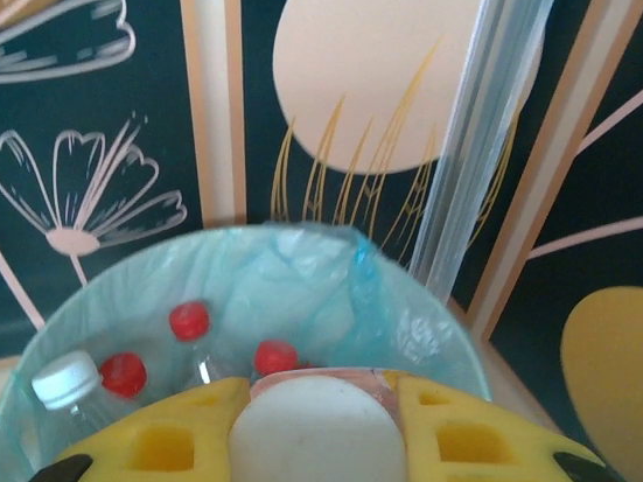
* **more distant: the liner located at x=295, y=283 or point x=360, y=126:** point x=360, y=126
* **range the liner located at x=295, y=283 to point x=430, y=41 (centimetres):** 24.1
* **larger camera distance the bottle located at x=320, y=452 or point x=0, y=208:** point x=0, y=208
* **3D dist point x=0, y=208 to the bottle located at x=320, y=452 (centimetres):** 39.3
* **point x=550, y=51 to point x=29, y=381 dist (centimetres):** 44.6
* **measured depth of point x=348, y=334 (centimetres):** 35.8
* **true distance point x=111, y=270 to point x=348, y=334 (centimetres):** 17.8
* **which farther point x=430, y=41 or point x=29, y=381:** point x=430, y=41
